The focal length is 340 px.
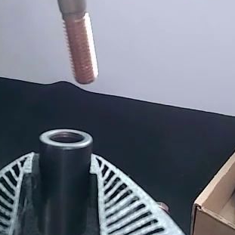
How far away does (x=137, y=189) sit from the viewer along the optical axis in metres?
0.111

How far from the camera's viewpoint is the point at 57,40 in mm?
544

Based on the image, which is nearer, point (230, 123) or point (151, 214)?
point (151, 214)

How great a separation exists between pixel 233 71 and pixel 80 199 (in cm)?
37.9

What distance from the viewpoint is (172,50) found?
47.7 cm

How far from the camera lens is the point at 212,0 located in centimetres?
42.9

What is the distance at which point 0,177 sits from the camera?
0.373 feet

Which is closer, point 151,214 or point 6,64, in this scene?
point 151,214

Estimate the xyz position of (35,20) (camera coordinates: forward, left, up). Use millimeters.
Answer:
(542, 132, 159)

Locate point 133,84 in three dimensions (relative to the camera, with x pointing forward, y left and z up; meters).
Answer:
(0.526, -0.024, 0.050)

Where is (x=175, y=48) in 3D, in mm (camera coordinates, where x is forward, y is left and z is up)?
(474, -79, 95)

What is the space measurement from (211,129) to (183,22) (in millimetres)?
143

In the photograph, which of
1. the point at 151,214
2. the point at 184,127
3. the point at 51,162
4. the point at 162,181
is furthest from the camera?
the point at 184,127

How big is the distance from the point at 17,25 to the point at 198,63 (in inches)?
11.93

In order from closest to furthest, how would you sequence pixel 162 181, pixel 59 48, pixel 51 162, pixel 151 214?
pixel 151 214
pixel 51 162
pixel 162 181
pixel 59 48

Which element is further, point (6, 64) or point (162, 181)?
point (6, 64)

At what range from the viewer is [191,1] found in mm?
439

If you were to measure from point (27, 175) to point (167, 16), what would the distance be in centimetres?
38.5

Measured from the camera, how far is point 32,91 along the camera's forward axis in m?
0.559

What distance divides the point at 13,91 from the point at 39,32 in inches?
4.24

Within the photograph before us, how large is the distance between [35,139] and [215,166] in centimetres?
21.4

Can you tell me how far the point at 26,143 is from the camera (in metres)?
0.417

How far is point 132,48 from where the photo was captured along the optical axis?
0.499 metres
